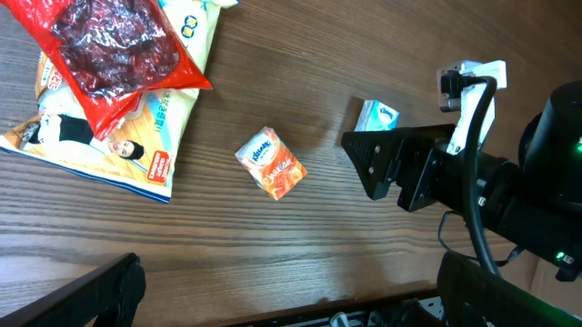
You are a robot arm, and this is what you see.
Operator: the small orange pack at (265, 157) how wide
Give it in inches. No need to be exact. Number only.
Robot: 2
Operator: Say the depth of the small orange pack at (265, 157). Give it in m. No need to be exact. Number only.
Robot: 0.33
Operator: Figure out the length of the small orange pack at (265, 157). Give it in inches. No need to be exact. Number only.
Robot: 3
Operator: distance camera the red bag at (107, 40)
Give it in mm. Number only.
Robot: 223
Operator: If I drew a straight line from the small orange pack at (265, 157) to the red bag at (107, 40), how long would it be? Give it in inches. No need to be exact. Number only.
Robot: 7
